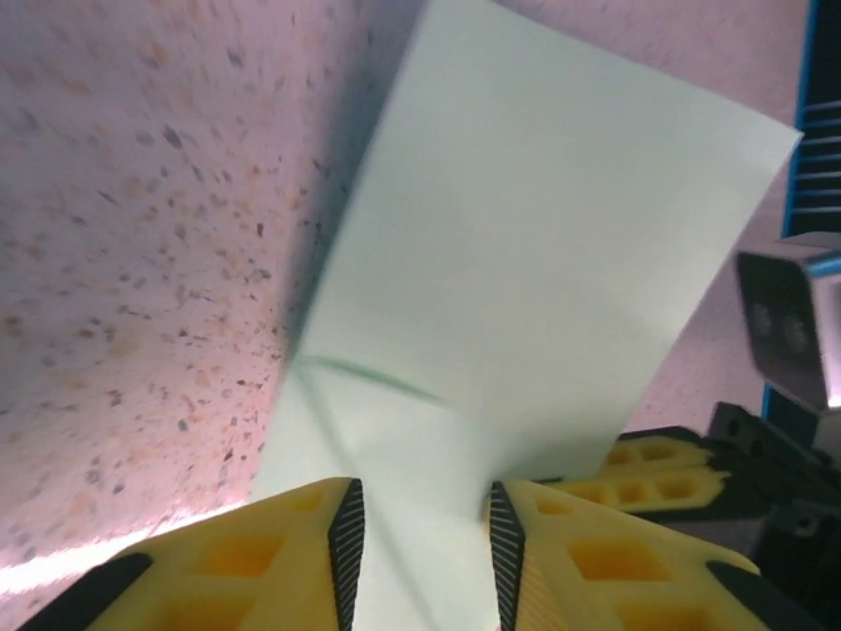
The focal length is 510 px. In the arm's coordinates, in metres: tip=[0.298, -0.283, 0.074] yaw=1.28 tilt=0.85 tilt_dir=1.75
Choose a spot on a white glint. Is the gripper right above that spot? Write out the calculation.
White glint: pixel (45, 571)
Where the gripper would land: (257, 419)
Offset right in the image ≈ -0.050 m
Offset up in the image ≈ -0.022 m
Image right, in the arm's axes = (cos(yaw), sin(yaw)) = (cos(1.28), sin(1.28)) = (0.287, 0.958)
Image up, in the arm's axes = (-sin(yaw), cos(yaw)) = (-0.958, 0.287)
Move = offset right × image right + offset up × image up = -0.050 × (0.287, 0.958) + (-0.022) × (-0.958, 0.287) = (0.007, -0.054) m
Target = tip + move = (0.298, -0.283) + (0.007, -0.054) = (0.305, -0.337) m
Length of the move = √(0.007² + (-0.054)²) = 0.054 m
Lined up (within 0.02 m)? 0.054 ≥ 0.02, so no
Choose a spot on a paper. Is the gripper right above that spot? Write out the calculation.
Paper: pixel (556, 196)
Where the gripper would land: (257, 419)
Offset right in the image ≈ 0.054 m
Offset up in the image ≈ 0.059 m
Image right, in the arm's axes = (cos(yaw), sin(yaw)) = (cos(1.28), sin(1.28)) = (0.287, 0.958)
Image up, in the arm's axes = (-sin(yaw), cos(yaw)) = (-0.958, 0.287)
Move = offset right × image right + offset up × image up = 0.054 × (0.287, 0.958) + 0.059 × (-0.958, 0.287) = (-0.041, 0.069) m
Target = tip + move = (0.298, -0.283) + (-0.041, 0.069) = (0.257, -0.214) m
Length of the move = √((-0.041)² + 0.069²) = 0.080 m
Lined up (within 0.02 m)? 0.080 ≥ 0.02, so no
